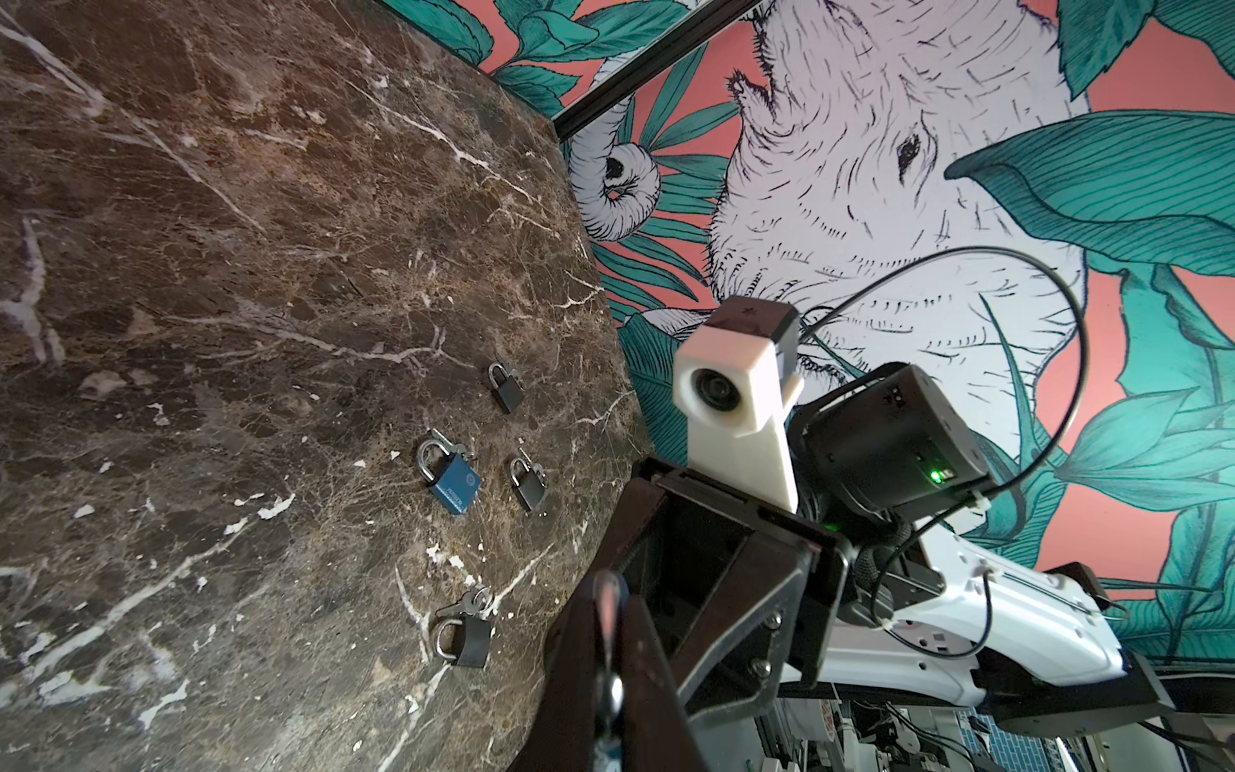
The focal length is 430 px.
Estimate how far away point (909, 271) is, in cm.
61.6
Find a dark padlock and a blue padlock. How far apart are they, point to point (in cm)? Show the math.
Dark padlock: pixel (508, 392), depth ~ 46.2 cm
Blue padlock: pixel (457, 486), depth ~ 37.1 cm
Difference in the image plane ~ 7.5 cm
Depth difference = 46.2 - 37.1 = 9.1 cm
Distance = sqrt(difference in the image plane**2 + depth difference**2) = sqrt(7.5**2 + 9.1**2) = 11.8 cm
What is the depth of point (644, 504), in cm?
18.8
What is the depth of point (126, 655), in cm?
20.4
